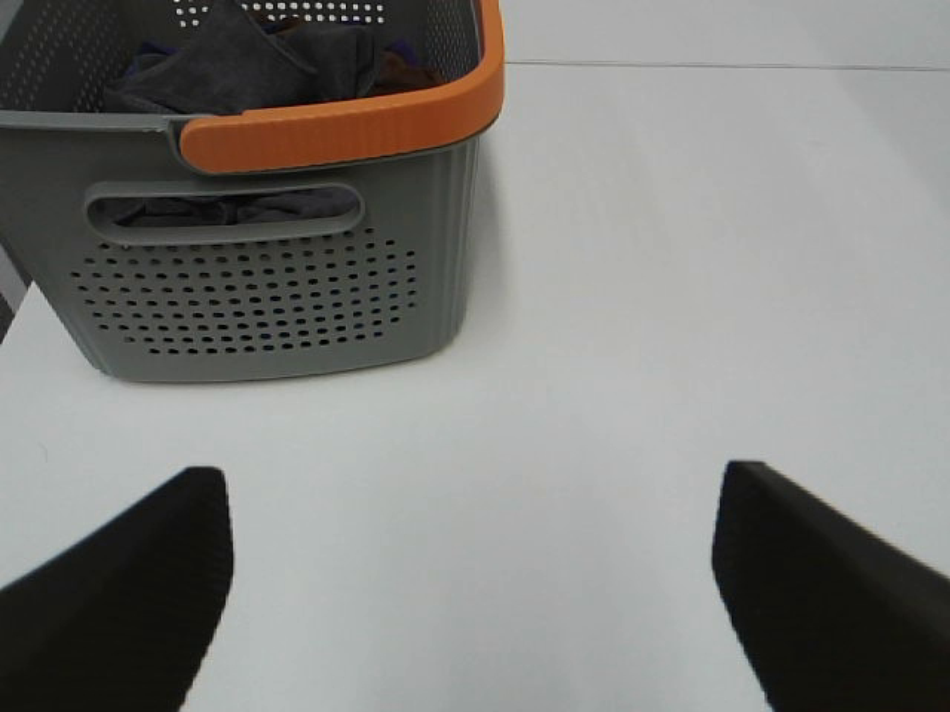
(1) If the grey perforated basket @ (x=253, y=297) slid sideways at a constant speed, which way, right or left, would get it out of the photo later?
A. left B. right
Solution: B
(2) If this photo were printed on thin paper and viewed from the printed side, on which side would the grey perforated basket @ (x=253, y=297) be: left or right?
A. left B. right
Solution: A
